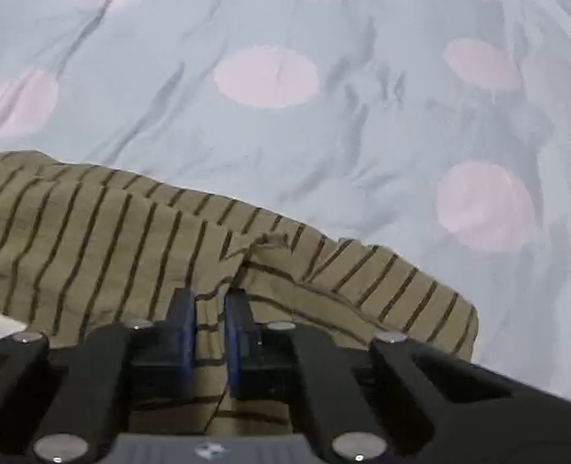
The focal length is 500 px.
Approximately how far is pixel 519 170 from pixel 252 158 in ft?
0.60

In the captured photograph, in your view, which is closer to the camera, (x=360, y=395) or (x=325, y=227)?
(x=360, y=395)

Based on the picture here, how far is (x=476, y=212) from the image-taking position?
0.29m

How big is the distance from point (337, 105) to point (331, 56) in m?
0.05

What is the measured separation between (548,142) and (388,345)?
1.036ft

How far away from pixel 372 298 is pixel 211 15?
0.28 meters

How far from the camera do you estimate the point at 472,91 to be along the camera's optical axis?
35.6 centimetres

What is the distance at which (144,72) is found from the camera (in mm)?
334

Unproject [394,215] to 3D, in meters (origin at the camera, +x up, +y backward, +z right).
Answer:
(0.009, -0.289, 0.063)

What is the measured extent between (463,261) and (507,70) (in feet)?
0.64

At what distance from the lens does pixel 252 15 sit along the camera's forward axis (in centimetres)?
37.9

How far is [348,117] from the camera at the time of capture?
32.8cm

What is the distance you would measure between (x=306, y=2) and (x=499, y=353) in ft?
1.03

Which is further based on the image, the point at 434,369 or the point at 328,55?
the point at 328,55

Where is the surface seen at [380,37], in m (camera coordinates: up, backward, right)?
(0.153, -0.380, 0.080)

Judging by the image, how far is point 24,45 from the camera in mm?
343

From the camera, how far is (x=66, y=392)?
0.215 feet

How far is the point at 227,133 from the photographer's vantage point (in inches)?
12.19

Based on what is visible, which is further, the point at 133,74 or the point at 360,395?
the point at 133,74

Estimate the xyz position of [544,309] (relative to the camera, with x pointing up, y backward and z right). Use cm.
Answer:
(-4.8, -26.4, 15.2)

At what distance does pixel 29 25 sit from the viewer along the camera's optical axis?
0.36 m

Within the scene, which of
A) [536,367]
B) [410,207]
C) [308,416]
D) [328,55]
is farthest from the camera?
[328,55]

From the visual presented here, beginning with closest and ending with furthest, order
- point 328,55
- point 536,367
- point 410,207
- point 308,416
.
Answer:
point 308,416
point 536,367
point 410,207
point 328,55
